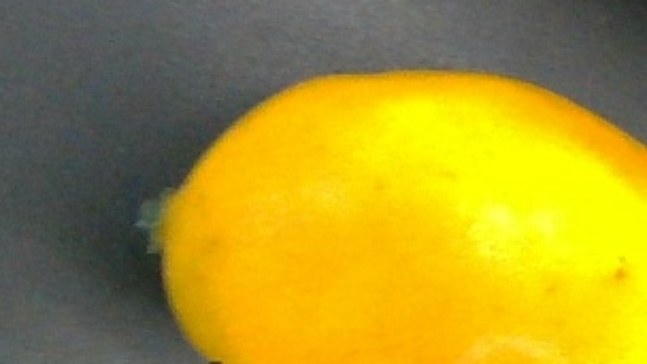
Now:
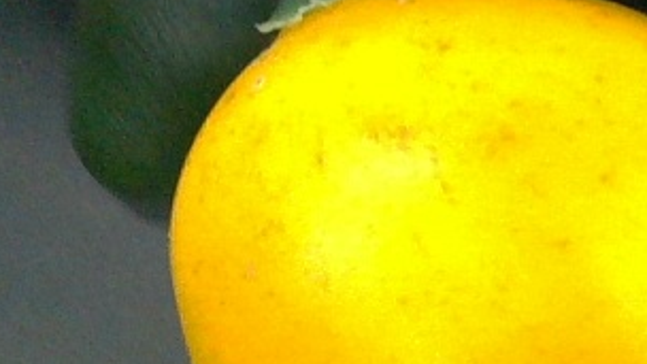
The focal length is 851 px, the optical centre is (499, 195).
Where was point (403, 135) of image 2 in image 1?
moved
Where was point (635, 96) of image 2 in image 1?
moved
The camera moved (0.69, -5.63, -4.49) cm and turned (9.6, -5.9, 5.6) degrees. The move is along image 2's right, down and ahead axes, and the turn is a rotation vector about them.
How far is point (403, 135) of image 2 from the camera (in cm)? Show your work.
Match in image 1: it moved, so can't triangulate
Depth by eye ≈ 6.3 cm
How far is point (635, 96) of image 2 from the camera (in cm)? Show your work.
Match in image 1: it moved, so can't triangulate
Depth by eye ≈ 6.3 cm
